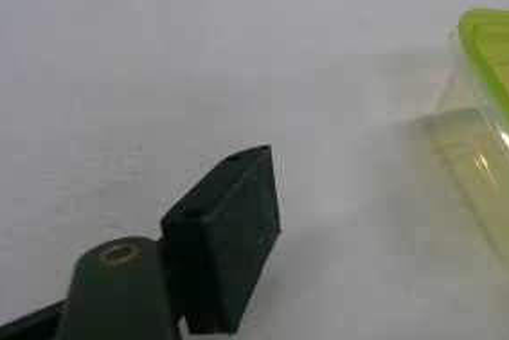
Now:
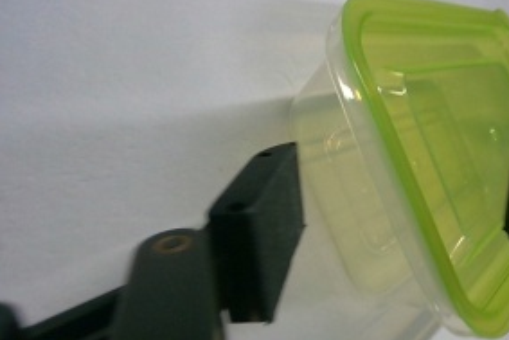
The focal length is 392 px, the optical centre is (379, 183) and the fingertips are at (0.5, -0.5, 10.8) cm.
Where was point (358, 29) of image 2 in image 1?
[473, 37]
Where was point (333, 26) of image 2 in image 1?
[451, 38]
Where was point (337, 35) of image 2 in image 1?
[456, 45]
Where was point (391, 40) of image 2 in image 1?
[507, 46]
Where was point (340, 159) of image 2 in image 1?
[480, 157]
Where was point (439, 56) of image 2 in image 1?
out of view
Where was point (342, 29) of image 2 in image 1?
[460, 40]
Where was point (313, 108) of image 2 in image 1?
[453, 119]
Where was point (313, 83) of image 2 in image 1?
[446, 97]
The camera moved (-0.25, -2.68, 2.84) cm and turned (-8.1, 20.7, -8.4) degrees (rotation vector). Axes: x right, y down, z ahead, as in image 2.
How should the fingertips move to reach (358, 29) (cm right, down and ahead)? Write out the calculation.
Same point in image 1: (473, 37)
Lens distortion: small
Corrected for the turn = (473, 37) rotated by (8.1, -20.7, 8.4) degrees = (356, -19)
Parallax in y = -19 - 29 = -48 px
Pixels from centre = -19 - 183 = -202 px
Depth = (focal length × move down - pixels from centre × move ahead) / parallax = (392 × (-2.68) - (-202) × 2.84) / (-48) = (-1050.56 - (-573.68)) / (-48) = -476.88 / (-48) = 9.9 cm
Right of the camera = (x - centre x) × depth / focal length = (358 - 379) × 9.9 / 392 = -0.5 cm
Down from the camera = (y - centre y) × depth / focal length = (29 - 183) × 9.9 / 392 = -3.9 cm
Offset = (right, down, depth) - fingertips = (-0.5, -3.9, 9.9) - (0.5, -0.5, 10.8) = (-1.0, -3.4, -0.9) cm
Between the fingers? no
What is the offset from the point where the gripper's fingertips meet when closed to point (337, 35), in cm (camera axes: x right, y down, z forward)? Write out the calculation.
Same point in image 1: (456, 45)
Lens distortion: small
Corrected for the turn = (456, 45) rotated by (8.1, -20.7, 8.4) degrees = (338, -16)
Parallax in y = -16 - 35 = -51 px
Pixels from centre = -16 - 183 = -199 px
Depth = (focal length × move down - pixels from centre × move ahead) / parallax = (392 × (-2.68) - (-199) × 2.84) / (-51) = (-1050.56 - (-565.16)) / (-51) = -485.4 / (-51) = 9.5 cm
Right of the camera = (x - centre x) × depth / focal length = (337 - 379) × 9.5 / 392 = -1.0 cm
Down from the camera = (y - centre y) × depth / focal length = (35 - 183) × 9.5 / 392 = -3.6 cm
Offset = (right, down, depth) - fingertips = (-1.0, -3.6, 9.5) - (0.5, -0.5, 10.8) = (-1.5, -3.1, -1.3) cm
Between the fingers? no
